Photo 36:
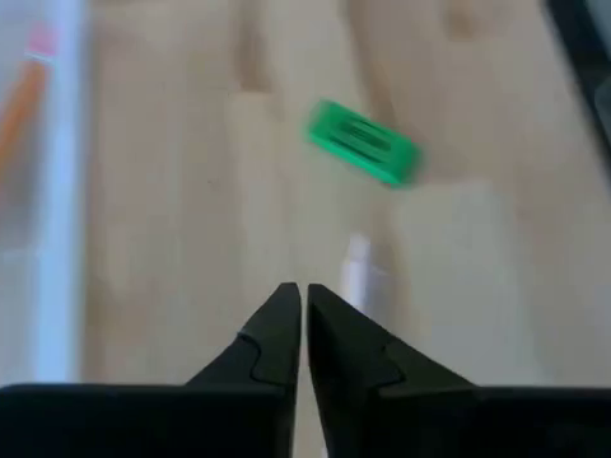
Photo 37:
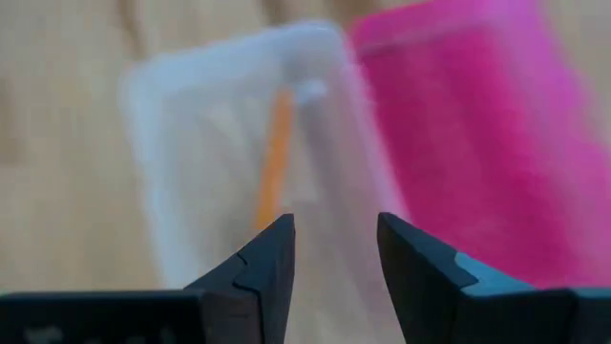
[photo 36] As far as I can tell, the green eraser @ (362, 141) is 167 millimeters from the camera.
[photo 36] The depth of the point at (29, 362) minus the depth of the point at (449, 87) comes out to -32 millimeters.
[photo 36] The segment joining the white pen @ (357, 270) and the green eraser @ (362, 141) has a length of 52 millimeters.
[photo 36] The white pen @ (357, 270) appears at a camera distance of 157 millimeters.
